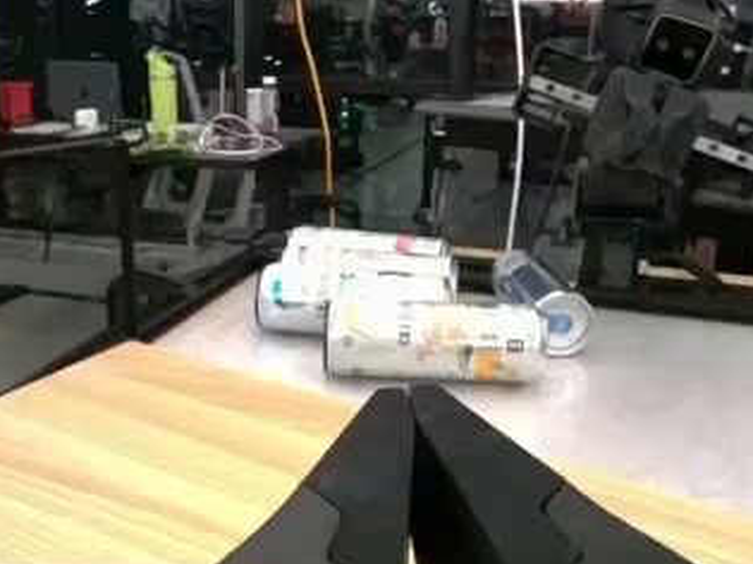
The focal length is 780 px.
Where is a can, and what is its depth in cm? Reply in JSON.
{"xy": [393, 338], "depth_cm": 54.7}
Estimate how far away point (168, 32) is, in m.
3.175
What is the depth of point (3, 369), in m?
2.546
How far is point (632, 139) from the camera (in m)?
0.528
